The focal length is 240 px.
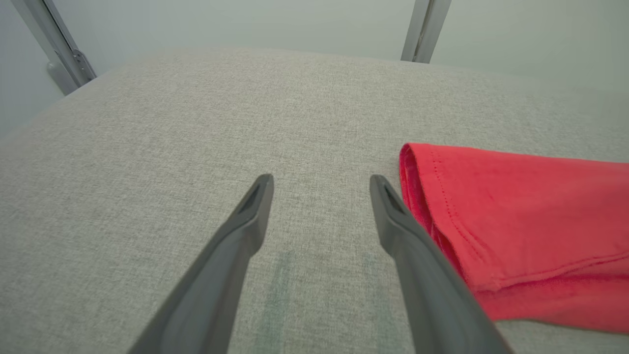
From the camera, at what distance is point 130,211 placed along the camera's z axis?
0.513ft

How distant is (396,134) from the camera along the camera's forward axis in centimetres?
21.2

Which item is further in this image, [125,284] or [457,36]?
[457,36]

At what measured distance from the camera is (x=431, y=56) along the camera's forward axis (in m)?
0.618

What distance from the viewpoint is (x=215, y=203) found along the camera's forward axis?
0.162 metres

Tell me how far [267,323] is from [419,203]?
0.113m

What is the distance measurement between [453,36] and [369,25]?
0.210 meters

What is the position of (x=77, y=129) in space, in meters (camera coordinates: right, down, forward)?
(-0.224, -0.037, 0.215)

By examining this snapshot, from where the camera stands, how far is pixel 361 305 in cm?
12.5

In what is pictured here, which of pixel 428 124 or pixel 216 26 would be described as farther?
pixel 216 26

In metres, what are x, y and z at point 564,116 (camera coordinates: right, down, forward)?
(0.270, -0.056, 0.246)

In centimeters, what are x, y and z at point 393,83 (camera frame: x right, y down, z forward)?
(9.3, -10.1, 28.4)

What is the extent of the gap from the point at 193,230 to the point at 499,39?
759 millimetres

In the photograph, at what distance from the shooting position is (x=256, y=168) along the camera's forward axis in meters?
0.183

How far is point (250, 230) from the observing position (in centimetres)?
7.9

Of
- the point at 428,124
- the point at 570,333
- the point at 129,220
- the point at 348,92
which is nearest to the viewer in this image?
the point at 570,333

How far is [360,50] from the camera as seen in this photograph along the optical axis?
62.8 centimetres

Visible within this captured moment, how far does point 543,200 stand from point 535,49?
679 millimetres

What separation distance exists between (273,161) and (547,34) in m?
0.755

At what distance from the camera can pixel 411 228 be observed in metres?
0.077

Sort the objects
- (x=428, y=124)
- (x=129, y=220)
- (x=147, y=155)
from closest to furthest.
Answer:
1. (x=129, y=220)
2. (x=147, y=155)
3. (x=428, y=124)

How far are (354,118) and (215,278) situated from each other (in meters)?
0.192

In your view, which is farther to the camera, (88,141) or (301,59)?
(301,59)
